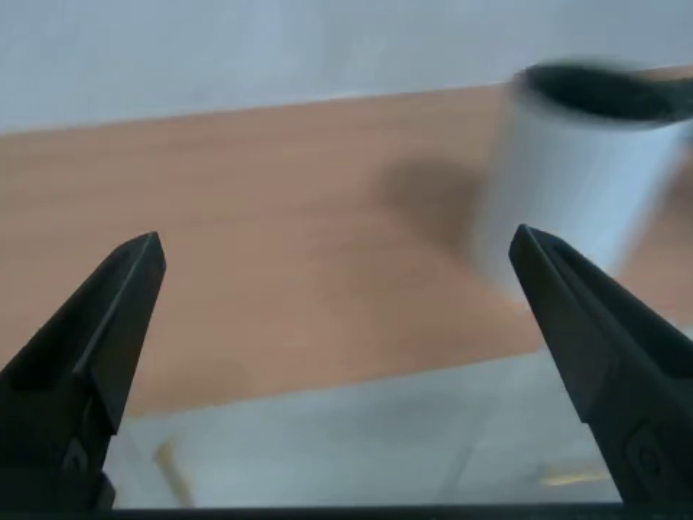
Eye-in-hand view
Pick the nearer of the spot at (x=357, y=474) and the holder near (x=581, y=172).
The holder near (x=581, y=172).
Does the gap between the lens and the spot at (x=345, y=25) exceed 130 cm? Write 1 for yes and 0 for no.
0
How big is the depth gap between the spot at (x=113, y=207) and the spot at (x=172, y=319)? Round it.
About 12 cm.
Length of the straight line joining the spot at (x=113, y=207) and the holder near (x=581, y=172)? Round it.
About 51 cm.
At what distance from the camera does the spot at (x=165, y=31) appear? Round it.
About 69 cm.
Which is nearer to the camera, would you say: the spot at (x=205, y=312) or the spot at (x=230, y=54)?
The spot at (x=205, y=312).
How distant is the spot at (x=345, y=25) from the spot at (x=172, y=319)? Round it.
About 56 cm.
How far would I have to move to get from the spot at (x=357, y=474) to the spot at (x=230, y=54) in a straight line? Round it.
About 64 cm.
